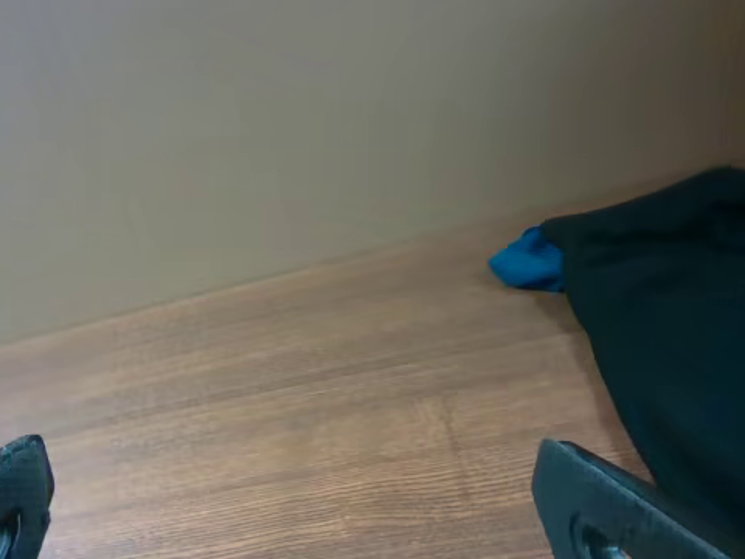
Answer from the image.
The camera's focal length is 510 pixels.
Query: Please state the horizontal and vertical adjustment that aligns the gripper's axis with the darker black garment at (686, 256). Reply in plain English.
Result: The in-plane displacement from the gripper axis to the darker black garment at (686, 256) amounts to 294 millimetres to the right and 74 millimetres down.
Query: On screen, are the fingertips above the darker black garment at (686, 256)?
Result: No.
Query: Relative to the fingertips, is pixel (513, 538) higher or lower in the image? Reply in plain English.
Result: In the image, pixel (513, 538) appears lower than the fingertips.
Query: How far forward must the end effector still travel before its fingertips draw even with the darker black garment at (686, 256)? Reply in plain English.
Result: The along-axis distance from the fingertips to the darker black garment at (686, 256) works out to 289 millimetres.
